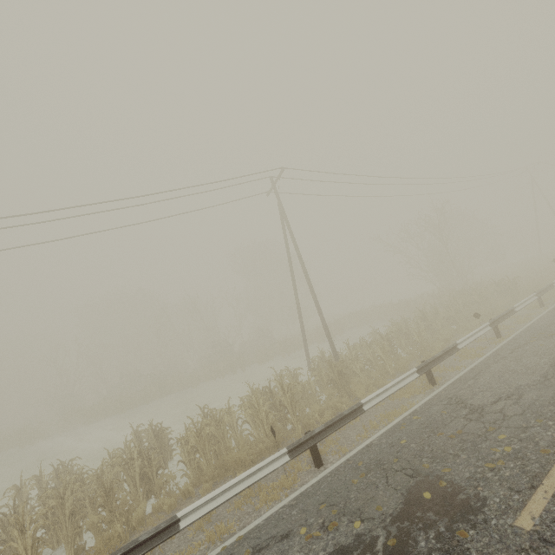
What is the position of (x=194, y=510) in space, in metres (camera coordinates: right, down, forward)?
(-1.63, 4.58, 5.45)

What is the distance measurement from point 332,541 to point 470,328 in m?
13.9

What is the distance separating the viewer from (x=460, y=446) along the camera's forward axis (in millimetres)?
5586

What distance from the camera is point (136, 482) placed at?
8594 mm

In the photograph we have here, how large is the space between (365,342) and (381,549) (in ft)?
34.1

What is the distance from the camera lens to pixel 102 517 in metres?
7.16

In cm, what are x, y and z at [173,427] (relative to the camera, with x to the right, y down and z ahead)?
(-651, 932, 1728)

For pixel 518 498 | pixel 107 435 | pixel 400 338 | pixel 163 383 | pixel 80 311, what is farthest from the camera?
pixel 80 311

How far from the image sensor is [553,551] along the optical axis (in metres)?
3.22

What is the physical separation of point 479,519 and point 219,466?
6.66m

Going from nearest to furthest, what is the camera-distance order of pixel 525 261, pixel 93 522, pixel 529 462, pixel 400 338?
pixel 529 462 → pixel 93 522 → pixel 400 338 → pixel 525 261

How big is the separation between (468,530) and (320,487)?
287cm

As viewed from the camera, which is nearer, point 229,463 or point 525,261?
point 229,463

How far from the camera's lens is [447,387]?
8.61 meters

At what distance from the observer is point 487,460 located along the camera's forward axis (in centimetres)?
494

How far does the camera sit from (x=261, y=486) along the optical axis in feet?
22.9

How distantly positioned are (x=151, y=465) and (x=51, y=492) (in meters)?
2.46

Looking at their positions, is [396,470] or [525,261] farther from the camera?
[525,261]

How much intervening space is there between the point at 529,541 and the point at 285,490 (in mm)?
4559

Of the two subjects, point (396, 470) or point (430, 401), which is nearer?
point (396, 470)

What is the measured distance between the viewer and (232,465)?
25.1 feet
